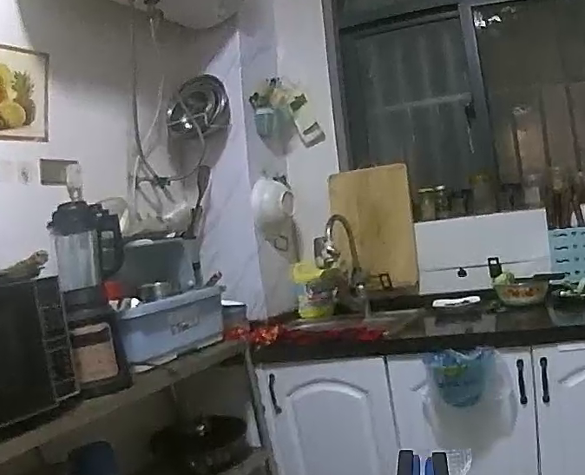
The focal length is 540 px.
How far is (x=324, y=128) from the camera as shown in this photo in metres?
2.142

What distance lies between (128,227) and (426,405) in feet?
3.346

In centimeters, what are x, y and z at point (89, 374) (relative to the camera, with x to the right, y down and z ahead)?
(-47.2, 28.4, 112.6)

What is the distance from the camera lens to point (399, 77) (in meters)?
2.193

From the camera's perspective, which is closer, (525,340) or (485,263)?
(525,340)

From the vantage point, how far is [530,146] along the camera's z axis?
1873 millimetres

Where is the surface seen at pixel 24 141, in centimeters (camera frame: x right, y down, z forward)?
(-80.7, -31.3, 143.4)

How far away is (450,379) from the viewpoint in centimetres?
130.2

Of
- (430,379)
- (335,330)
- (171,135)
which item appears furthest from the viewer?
(171,135)

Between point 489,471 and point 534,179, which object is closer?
point 489,471

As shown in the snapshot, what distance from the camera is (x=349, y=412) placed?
4.949ft

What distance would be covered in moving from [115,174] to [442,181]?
122.5 centimetres

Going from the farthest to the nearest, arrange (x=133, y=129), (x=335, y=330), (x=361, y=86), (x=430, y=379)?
(x=361, y=86) > (x=133, y=129) > (x=335, y=330) > (x=430, y=379)

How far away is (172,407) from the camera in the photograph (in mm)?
1773

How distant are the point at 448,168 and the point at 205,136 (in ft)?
3.093

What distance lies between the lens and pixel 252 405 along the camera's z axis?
5.333 ft

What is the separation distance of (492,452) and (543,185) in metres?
1.007

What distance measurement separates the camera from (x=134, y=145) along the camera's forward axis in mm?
1820

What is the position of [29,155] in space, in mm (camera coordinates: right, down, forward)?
(-792, -272, 1448)

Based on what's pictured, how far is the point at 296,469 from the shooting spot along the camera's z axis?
1.604 meters

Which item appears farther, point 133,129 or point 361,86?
point 361,86

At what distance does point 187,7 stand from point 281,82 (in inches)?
20.36

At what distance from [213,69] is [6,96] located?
0.859 m
